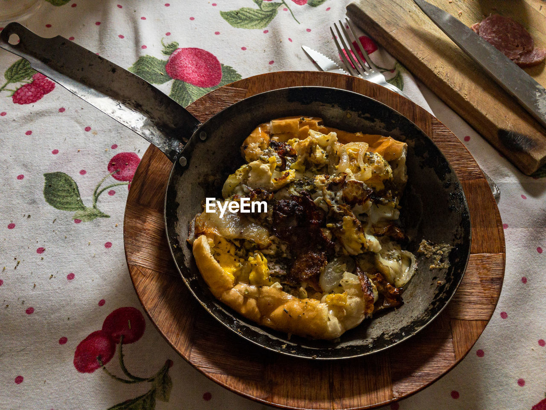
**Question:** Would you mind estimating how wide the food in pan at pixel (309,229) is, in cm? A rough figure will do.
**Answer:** ~15 centimetres

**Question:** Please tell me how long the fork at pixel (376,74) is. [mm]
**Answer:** ~218 millimetres

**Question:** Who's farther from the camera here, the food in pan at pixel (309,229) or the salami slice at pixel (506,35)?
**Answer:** The salami slice

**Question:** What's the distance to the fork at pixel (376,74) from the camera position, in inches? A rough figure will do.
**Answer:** ~19 inches

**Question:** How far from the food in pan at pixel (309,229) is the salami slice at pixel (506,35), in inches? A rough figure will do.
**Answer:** ~12 inches

